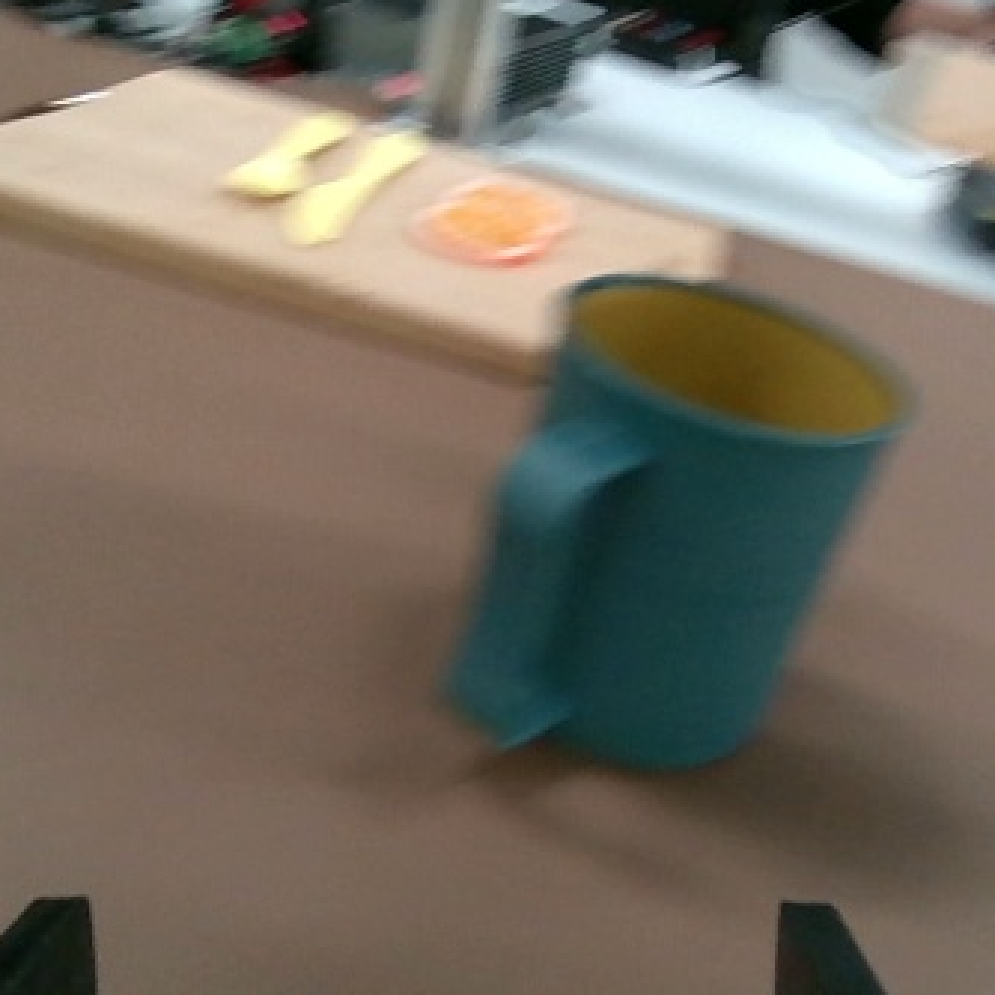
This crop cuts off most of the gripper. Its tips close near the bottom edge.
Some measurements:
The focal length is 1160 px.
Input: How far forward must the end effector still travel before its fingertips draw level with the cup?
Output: Approx. 83 millimeters.
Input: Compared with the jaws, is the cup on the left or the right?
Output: Right.
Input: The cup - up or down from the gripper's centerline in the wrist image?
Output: Up.
